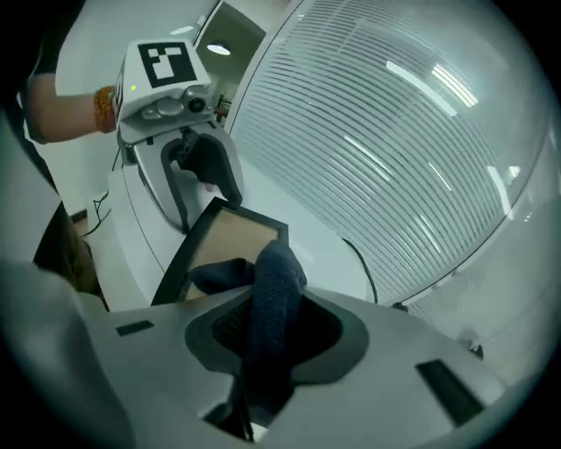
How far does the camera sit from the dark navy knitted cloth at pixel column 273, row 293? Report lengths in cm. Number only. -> 8.0
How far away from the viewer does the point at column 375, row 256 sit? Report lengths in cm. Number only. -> 42.4
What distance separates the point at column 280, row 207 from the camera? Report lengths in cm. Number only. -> 25.1
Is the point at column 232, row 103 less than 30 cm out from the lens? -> no
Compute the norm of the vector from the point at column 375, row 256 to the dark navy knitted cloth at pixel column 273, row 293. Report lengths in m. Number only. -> 0.503
